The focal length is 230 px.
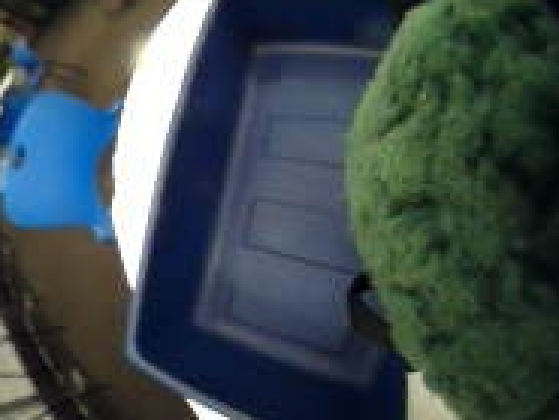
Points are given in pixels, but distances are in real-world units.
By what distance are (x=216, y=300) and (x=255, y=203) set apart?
0.384 ft

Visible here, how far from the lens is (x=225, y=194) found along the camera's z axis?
26.3cm

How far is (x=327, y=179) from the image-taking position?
9.78 inches

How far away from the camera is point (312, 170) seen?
0.25 meters

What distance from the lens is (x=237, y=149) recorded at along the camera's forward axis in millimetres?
272

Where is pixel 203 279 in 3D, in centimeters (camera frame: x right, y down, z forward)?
(-8.0, 7.9, 24.7)

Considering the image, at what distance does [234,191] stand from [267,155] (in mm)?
55

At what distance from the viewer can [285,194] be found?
10.07 inches

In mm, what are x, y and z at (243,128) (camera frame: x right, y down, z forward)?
(-39, -98, 275)

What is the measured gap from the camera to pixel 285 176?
25.9 centimetres

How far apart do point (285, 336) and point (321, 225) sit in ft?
0.39

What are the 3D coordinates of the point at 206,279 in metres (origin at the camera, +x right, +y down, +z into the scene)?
(-0.077, 0.079, 0.250)

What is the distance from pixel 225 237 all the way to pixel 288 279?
0.08 metres

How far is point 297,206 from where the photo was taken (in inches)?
9.86

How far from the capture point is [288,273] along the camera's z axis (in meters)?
0.24

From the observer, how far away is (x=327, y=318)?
226 millimetres

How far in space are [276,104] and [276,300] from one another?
8.65 inches

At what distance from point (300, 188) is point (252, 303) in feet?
0.42
